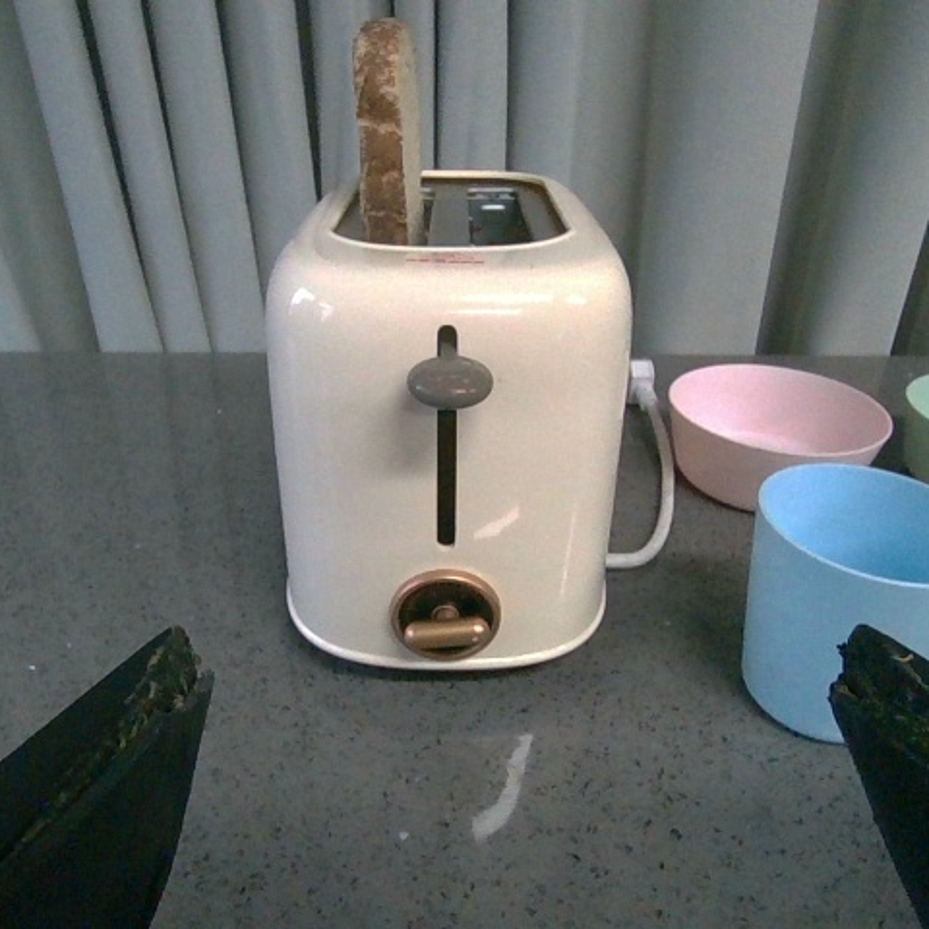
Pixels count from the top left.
[request] What's the spatial distance between the cup @ (856, 542) and the toaster @ (448, 372)? Roughly is fine.
[reply] Around 19 cm, point to point.
[request] With the gripper opened to 20 cm, will the toaster @ (448, 372) fit between the fingers? Yes or no?
[reply] Yes
[request] Camera-to-toaster @ (448, 372) range? Roughly is fine.
[reply] Looks like 22 cm.
